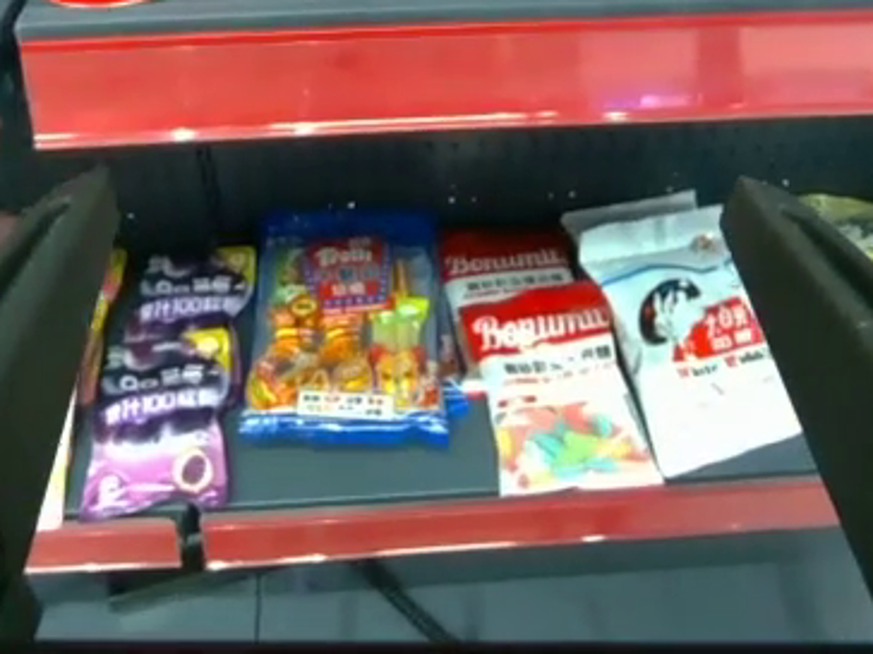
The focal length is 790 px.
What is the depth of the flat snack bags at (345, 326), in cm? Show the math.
Physical span ~ 15.3 cm
Opposite edges: (259, 323), (439, 330)
Apparent span = sqrt((439 - 259)**2 + (330 - 323)**2) = 180 px
Depth = focal length * physical span / apparent span = 790 * 15.3 / 180 = 67.2 cm
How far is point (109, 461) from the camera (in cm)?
62.0
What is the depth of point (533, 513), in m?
0.604
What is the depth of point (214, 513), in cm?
60.2
